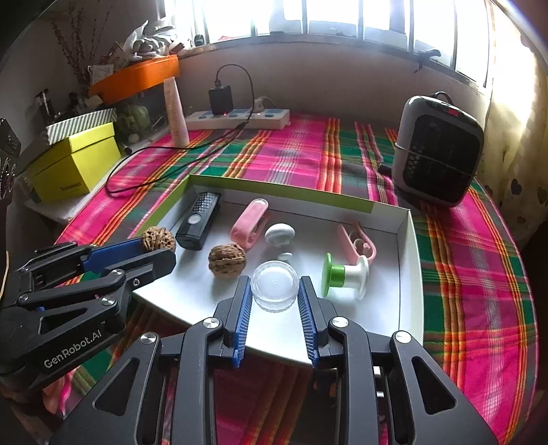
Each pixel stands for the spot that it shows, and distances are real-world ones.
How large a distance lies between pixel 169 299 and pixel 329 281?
0.431 ft

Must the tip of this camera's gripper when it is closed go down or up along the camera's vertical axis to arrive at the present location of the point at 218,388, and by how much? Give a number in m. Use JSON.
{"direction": "down", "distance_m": 0.073}

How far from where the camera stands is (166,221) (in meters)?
0.203

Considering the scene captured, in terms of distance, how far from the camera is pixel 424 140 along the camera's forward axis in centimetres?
17.7

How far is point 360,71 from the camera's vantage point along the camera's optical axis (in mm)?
372

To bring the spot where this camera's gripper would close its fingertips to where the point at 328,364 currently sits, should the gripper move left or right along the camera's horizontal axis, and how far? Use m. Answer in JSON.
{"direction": "right", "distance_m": 0.020}

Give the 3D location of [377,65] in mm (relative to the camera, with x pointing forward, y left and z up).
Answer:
(348, -254, 397)

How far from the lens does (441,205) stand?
215mm

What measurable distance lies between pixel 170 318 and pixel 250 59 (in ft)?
1.923

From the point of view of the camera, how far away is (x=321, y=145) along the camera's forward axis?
13.07 inches

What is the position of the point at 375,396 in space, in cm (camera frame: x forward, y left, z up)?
(4.1, -2.9, -4.8)

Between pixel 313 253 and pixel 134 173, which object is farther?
pixel 134 173

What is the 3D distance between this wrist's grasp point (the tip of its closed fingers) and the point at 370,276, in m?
0.090

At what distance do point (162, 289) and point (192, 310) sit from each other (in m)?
0.039

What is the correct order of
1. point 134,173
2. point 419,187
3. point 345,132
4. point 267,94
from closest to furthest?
point 419,187 → point 134,173 → point 345,132 → point 267,94

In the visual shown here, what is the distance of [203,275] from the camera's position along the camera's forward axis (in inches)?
6.85

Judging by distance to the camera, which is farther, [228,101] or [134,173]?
[228,101]

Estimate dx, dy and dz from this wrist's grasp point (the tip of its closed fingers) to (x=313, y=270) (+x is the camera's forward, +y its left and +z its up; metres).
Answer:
(0.043, -0.033, 0.002)

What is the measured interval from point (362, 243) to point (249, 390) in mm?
146

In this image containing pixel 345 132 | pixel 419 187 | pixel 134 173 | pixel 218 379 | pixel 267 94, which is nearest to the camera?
pixel 218 379

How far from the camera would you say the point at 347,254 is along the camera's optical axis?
0.171 metres

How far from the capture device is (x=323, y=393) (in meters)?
0.107

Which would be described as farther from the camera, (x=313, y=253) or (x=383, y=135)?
(x=383, y=135)

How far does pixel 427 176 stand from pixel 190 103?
63.3 cm

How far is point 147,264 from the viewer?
11.2cm

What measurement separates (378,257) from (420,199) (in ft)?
0.425

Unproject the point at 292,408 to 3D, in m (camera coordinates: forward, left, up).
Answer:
(0.101, -0.013, -0.118)
